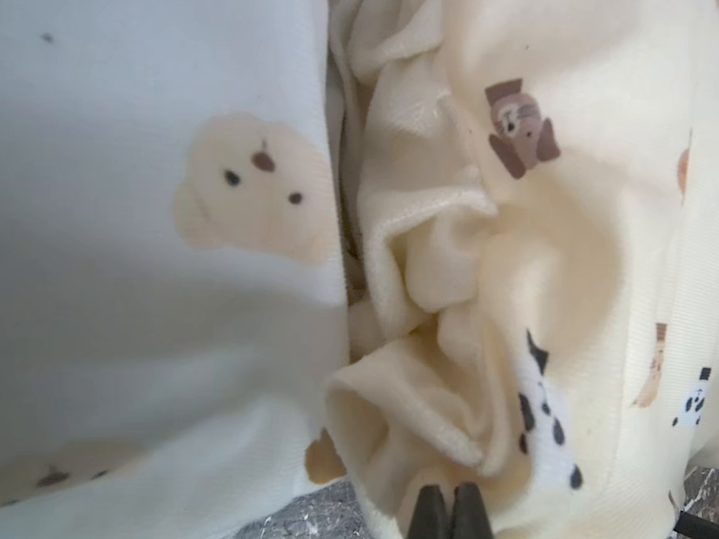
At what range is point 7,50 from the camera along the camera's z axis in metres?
0.08

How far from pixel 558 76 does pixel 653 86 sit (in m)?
0.04

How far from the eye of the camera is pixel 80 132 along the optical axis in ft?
0.29

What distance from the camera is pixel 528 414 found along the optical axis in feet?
0.27

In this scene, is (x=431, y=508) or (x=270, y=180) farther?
(x=270, y=180)

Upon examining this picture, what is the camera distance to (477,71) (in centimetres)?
11.2

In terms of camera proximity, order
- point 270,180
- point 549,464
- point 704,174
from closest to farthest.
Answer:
1. point 549,464
2. point 270,180
3. point 704,174

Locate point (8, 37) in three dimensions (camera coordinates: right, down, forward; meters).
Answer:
(-0.055, -0.035, 0.080)

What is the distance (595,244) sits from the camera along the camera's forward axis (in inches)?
4.00

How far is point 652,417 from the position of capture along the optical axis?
135 millimetres

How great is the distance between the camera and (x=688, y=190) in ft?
0.44

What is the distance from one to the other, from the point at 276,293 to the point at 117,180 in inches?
1.52

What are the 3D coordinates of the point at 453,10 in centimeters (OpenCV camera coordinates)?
(2.7, -7.0, 11.7)

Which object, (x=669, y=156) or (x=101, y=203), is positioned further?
(x=669, y=156)

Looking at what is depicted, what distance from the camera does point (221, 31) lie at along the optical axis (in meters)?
0.10

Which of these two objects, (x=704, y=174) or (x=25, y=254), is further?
(x=704, y=174)

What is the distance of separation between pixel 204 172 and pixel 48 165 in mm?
25

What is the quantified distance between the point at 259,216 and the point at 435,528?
0.07 metres

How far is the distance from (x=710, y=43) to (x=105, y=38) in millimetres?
193

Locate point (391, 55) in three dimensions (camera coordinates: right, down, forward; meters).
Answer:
(0.010, -0.060, 0.125)

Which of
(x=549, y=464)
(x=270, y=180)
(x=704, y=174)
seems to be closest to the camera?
(x=549, y=464)

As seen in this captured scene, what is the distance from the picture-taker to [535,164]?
0.11 meters

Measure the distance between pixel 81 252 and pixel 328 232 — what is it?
0.05 meters
